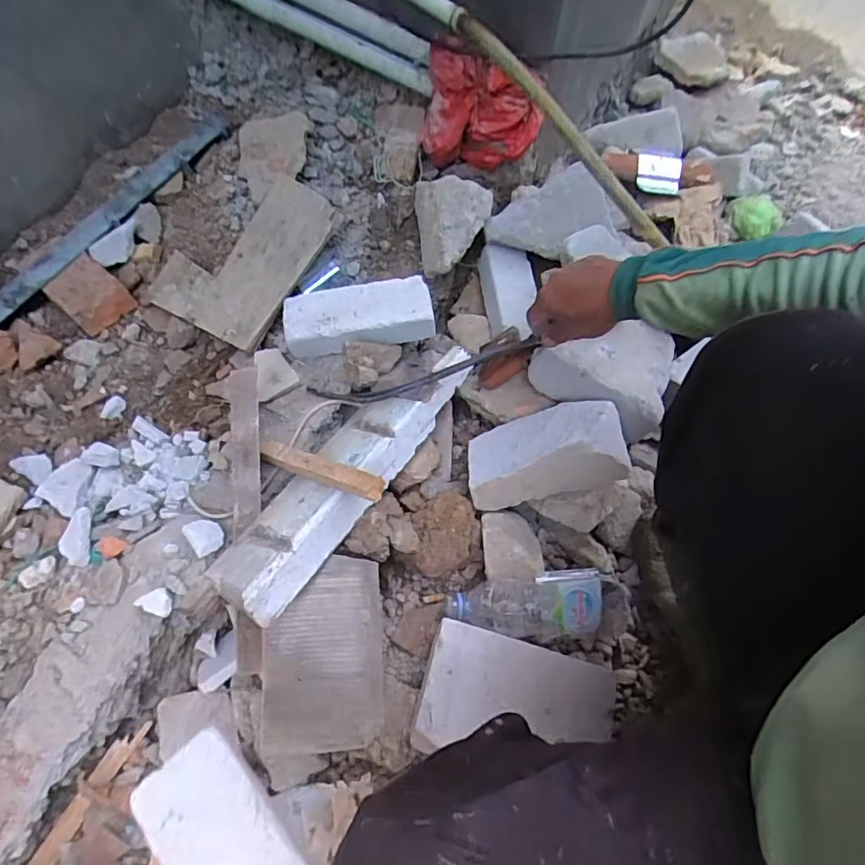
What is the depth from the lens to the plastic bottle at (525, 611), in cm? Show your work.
Edge pixels: (446, 615), (624, 601)
Actual span parallel to the image plane ≈ 21.5 cm
Span in pixels = √((624 − 446)² + (615 − 601)²) = 179 px
Focal length ≈ 530 px
Depth = focal length × actual span ÷ span in pixels = 530 × 21.5 ÷ 179 = 63.7 cm
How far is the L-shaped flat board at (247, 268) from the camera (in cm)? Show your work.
Edge pixels: (293, 179), (195, 327)
Actual span parallel to the image plane ≈ 24.7 cm
Span in pixels = √((293 − 195)² + (327 − 179)²) = 178 px
Depth = focal length × actual span ÷ span in pixels = 530 × 24.7 ÷ 178 = 73.5 cm
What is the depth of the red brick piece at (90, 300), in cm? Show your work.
Edge pixels: (63, 270), (116, 323)
Actual span parallel to the image plane ≈ 10.6 cm
Span in pixels = √((116 − 63)² + (323 − 270)²) = 75 px
Depth = focal length × actual span ÷ span in pixels = 530 × 10.6 ÷ 75 = 74.9 cm
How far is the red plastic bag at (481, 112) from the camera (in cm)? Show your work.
Edge pixels: (443, 39), (443, 168)
Actual span parallel to the image plane ≈ 18.8 cm
Span in pixels = 168 − 39 = 129 px
Depth = focal length × actual span ÷ span in pixels = 530 × 18.8 ÷ 129 = 77.2 cm
